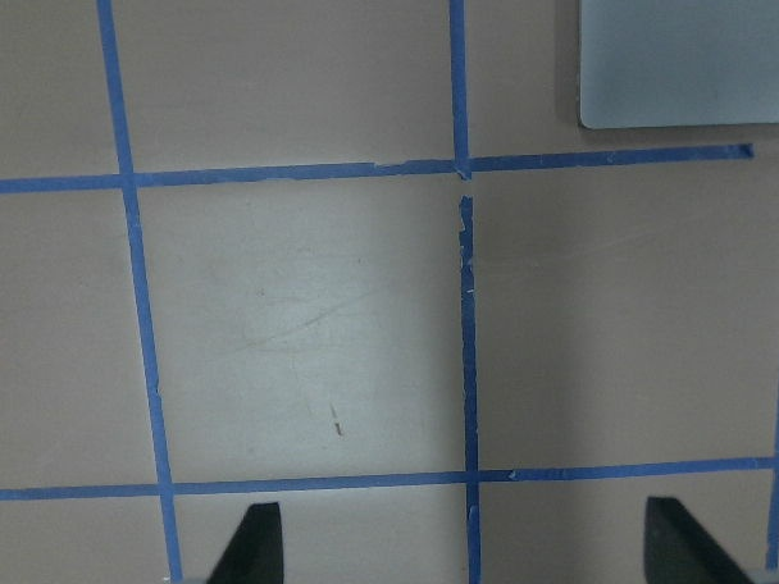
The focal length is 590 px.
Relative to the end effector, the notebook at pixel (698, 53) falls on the right.
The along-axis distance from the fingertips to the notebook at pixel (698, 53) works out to 271mm.
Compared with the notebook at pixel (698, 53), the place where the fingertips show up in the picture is lower.
